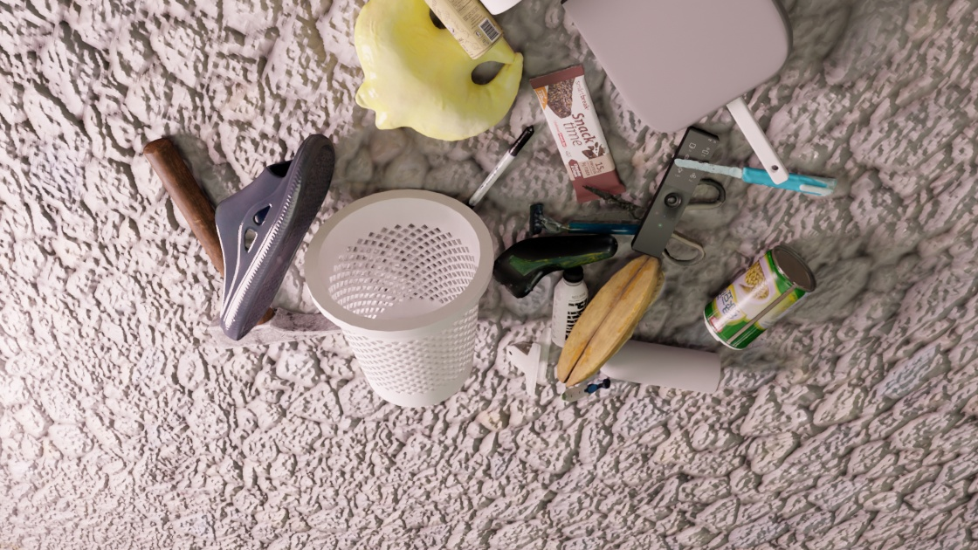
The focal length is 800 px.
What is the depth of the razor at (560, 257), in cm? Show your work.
Edges: (500, 284), (610, 234)
Actual size parallel to the image plane: about 13.6 cm
Size in pixels = sqrt((610 - 500)^2 + (284 - 234)^2) = 121 px
Distance from the camera = focal length * actual size / size in pixels = 800 * 13.6 / 121 = 89.9 cm
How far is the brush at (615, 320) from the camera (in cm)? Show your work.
Edges: (653, 257), (566, 385)
Actual size parallel to the image plane: about 18.4 cm
Size in pixels = sqrt((653 - 566)^2 + (385 - 257)^2) = 155 px
Distance from the camera = focal length * actual size / size in pixels = 800 * 18.4 / 155 = 95.0 cm
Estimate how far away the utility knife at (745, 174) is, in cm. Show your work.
Edges: (675, 165), (836, 186)
Actual size parallel to the image plane: about 16.8 cm
Size in pixels = sqrt((836 - 675)^2 + (186 - 165)^2) = 162 px
Distance from the camera = focal length * actual size / size in pixels = 800 * 16.8 / 162 = 83.0 cm
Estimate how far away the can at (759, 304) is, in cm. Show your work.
Edges: (712, 336), (803, 259)
Actual size parallel to the image plane: about 13.7 cm
Size in pixels = sqrt((803 - 712)^2 + (336 - 259)^2) = 119 px
Distance from the camera = focal length * actual size / size in pixels = 800 * 13.7 / 119 = 92.1 cm
